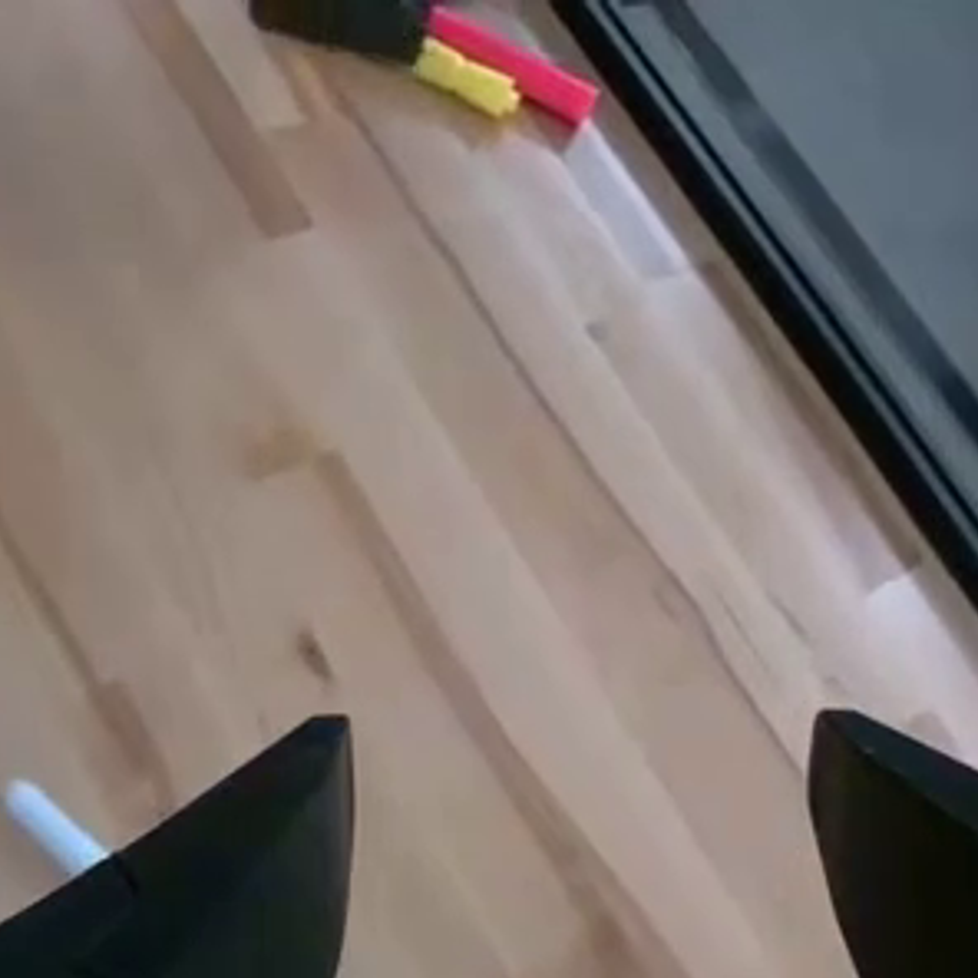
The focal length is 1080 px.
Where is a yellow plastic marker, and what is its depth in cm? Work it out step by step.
Position in the image: (447, 67)
Endpoints: (420, 56), (518, 105)
Span in the image = √((518 − 420)² + (105 − 56)²) = 110 px
Actual span ≈ 4.9 cm
Distance = focal length × actual span ÷ span in the image = 1080 × 4.9 ÷ 110 = 48.1 cm
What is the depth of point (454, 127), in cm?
49.3
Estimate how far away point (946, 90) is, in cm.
208.6
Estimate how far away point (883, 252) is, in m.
1.847
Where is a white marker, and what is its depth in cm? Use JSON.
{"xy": [64, 840], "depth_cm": 32.2}
